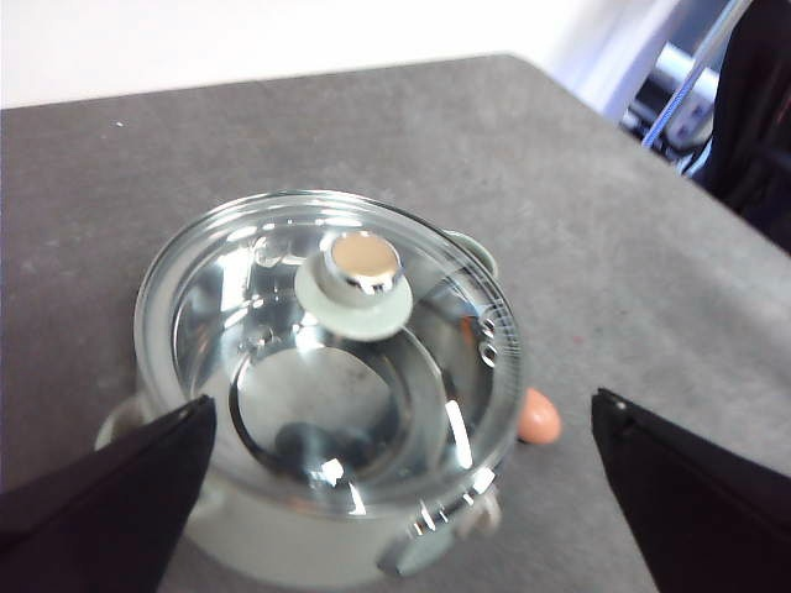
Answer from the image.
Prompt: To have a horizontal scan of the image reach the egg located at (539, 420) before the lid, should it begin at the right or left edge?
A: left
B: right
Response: B

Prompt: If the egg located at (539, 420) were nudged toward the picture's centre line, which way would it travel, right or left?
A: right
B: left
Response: B

